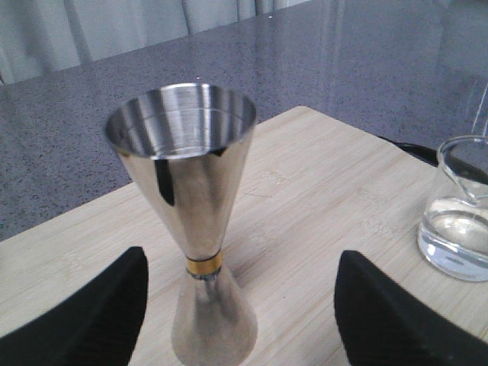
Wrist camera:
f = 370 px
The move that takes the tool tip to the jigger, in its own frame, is 0.022 m to the left, 0.036 m up and 0.029 m forward.
